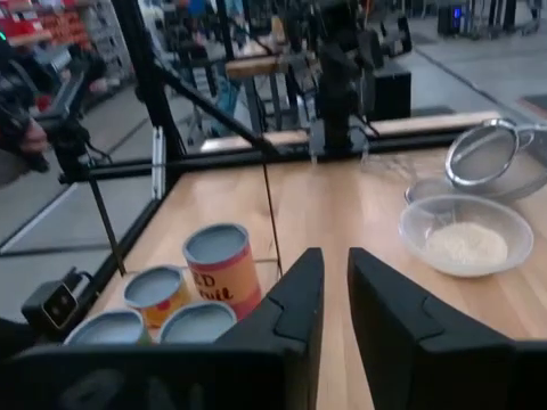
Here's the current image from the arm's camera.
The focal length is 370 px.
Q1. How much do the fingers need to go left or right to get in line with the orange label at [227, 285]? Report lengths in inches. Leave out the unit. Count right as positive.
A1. -3.3

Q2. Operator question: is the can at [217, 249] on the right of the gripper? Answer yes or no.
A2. No

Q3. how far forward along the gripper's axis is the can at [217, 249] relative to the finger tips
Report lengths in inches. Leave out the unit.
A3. 8.8

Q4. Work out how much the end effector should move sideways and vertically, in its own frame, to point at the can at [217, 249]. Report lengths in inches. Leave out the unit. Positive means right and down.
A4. -3.8, 4.4

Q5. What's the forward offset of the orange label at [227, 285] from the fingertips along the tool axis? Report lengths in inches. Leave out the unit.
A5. 7.8

